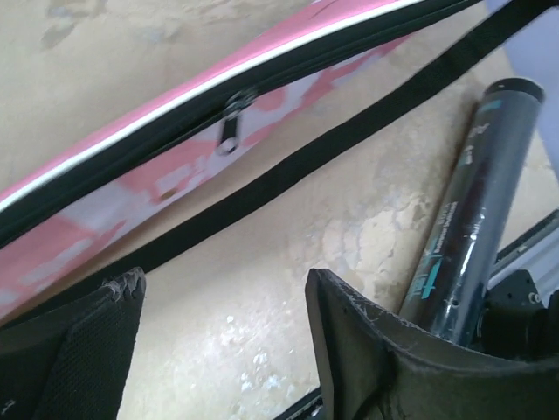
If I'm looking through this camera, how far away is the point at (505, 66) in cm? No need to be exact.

The point at (505, 66) sits about 56 centimeters away.

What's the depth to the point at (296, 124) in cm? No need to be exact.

Depth: 38 centimeters.

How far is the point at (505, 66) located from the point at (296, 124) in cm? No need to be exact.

About 37 centimeters.

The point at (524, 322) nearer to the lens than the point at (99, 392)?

No.

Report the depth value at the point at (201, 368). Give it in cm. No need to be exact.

Its depth is about 31 centimeters.

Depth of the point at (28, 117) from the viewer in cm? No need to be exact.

The camera is 27 centimeters from the point at (28, 117).

